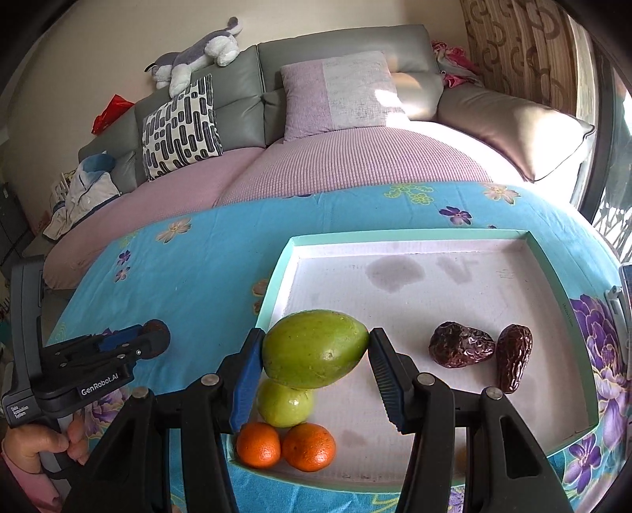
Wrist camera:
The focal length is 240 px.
(1) If we cropped this photo down to only its left half, would the dark wrinkled date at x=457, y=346 still be in it?
Solution: no
(2) A hand sweeping in sideways from the left side of the frame would come level with which one first, the dark wrinkled date or the smooth green oval fruit at x=310, y=348?
Solution: the smooth green oval fruit
